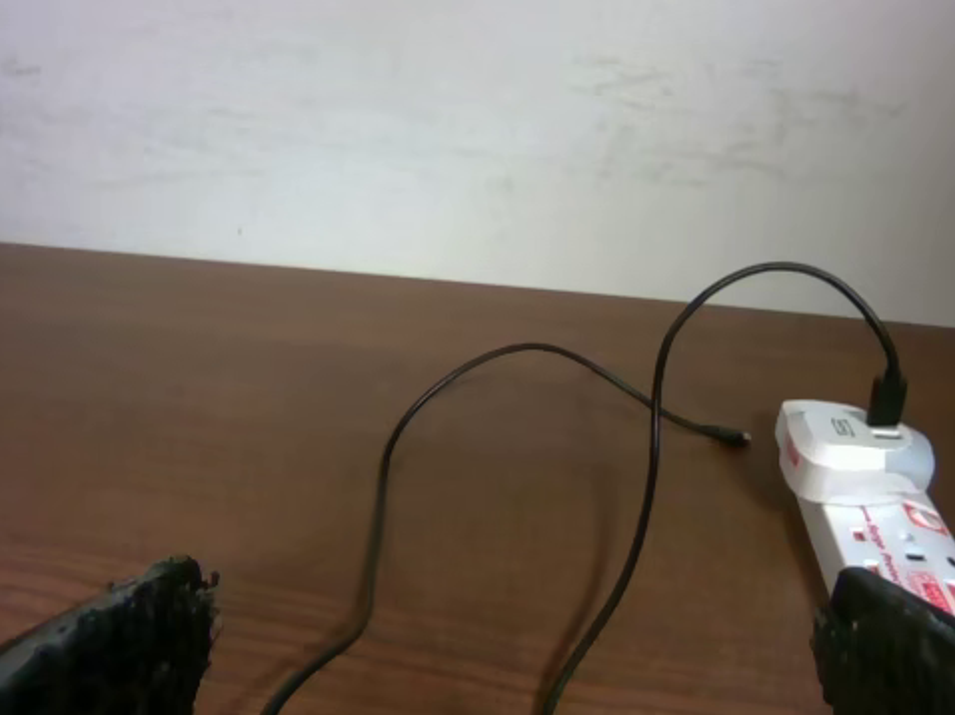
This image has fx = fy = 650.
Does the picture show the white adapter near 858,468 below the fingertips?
no
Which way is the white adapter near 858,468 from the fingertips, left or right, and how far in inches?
right by 6.7 inches
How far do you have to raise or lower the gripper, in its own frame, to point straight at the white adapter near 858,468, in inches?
down by 4.6 inches
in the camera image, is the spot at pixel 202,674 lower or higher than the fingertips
lower
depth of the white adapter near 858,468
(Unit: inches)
13.0 inches
